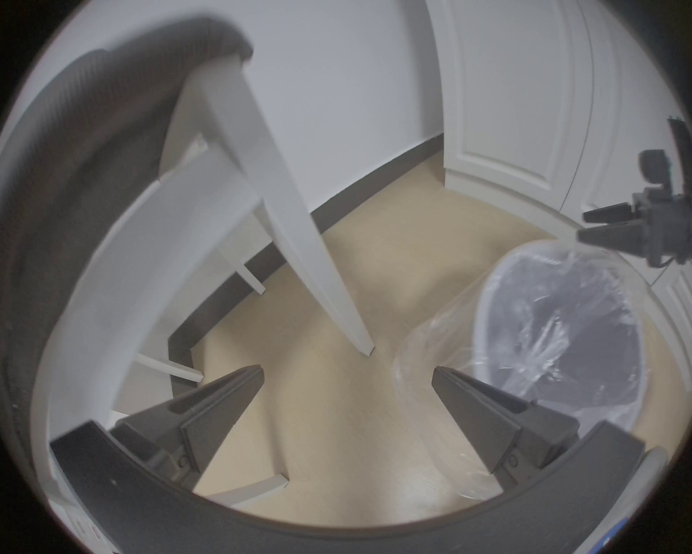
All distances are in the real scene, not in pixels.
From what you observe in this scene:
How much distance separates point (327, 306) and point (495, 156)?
61.6 centimetres

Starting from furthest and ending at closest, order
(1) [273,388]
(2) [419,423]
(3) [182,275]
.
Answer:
(1) [273,388] > (2) [419,423] > (3) [182,275]

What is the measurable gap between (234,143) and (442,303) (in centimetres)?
43.3

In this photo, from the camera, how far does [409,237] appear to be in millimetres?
523

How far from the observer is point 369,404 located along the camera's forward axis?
305 mm

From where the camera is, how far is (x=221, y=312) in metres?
0.521

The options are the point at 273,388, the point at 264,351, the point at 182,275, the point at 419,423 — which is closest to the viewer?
the point at 182,275

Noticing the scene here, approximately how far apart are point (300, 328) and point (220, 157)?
42.2 centimetres

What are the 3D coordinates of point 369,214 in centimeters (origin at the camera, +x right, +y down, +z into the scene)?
(8.2, -22.6, 63.6)

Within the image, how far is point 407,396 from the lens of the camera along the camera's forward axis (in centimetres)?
29.7

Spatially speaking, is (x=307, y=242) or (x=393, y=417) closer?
(x=307, y=242)

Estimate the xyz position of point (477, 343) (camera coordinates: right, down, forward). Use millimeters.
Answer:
(98, 48, 117)

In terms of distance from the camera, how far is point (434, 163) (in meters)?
0.743

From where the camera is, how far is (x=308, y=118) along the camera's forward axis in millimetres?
399

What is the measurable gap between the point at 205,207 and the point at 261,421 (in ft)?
1.464

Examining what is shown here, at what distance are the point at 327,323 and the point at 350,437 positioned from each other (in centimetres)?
24.6

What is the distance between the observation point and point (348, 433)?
28.2 centimetres

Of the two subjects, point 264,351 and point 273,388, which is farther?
point 264,351

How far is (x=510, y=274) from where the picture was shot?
13.9cm

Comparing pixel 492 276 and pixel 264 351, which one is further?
pixel 264 351

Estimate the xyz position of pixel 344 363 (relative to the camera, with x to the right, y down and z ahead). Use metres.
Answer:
(-0.004, 0.177, 0.366)

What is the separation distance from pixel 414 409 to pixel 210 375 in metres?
0.534

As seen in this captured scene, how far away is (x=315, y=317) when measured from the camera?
451mm
